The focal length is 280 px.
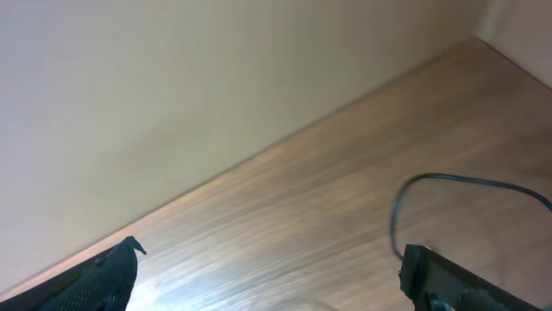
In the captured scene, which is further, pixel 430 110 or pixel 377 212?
pixel 430 110

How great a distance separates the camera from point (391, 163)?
0.477 m

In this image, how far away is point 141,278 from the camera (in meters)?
0.553

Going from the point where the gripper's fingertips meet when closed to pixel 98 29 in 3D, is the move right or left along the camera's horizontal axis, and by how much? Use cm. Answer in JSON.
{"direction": "left", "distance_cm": 19.7}

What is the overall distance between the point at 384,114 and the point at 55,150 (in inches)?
21.69

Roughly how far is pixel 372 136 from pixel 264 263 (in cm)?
29.5

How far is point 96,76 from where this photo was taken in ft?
1.161

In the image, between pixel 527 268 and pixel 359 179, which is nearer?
pixel 527 268

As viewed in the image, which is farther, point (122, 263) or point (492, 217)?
point (492, 217)

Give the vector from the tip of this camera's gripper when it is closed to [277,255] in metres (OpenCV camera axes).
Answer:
(0.007, 0.136, 0.382)

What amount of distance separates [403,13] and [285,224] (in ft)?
1.295

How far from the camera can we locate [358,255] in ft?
1.418

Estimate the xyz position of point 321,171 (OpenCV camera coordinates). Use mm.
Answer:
(89, 31, 518)

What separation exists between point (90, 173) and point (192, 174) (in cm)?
17.7

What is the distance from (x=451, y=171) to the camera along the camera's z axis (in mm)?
437

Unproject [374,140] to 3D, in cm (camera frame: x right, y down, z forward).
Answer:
(18.4, -2.6, 50.7)

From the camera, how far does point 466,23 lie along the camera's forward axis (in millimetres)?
496

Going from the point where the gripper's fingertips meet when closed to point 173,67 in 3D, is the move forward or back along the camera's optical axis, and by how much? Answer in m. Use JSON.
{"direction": "forward", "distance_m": 0.286}

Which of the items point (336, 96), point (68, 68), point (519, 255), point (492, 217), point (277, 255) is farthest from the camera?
point (336, 96)

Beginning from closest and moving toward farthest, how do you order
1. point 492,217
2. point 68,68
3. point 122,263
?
point 122,263 → point 68,68 → point 492,217

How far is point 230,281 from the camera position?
486mm

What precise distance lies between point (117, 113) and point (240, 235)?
290mm

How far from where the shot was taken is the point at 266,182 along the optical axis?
549mm

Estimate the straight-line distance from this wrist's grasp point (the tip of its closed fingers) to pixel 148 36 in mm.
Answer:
337

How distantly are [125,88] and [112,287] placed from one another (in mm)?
361

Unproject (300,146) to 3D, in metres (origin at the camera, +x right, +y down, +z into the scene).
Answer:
(0.055, -0.017, 0.558)

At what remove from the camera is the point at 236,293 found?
473 mm
